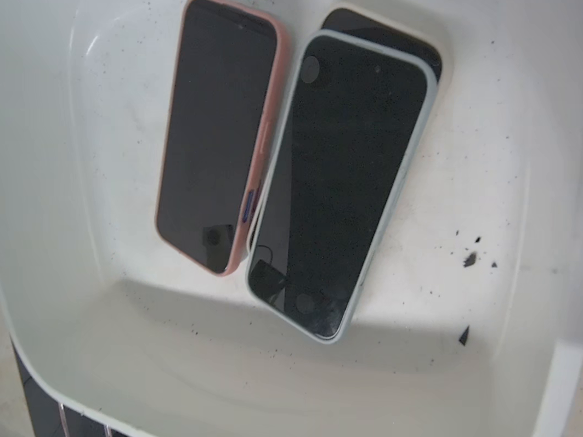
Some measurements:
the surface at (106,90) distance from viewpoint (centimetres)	30.9
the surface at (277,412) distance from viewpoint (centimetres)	21.6
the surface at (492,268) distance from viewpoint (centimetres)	18.0
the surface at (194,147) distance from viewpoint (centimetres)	24.9
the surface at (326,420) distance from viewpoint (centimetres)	20.3
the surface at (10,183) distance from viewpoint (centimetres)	28.1
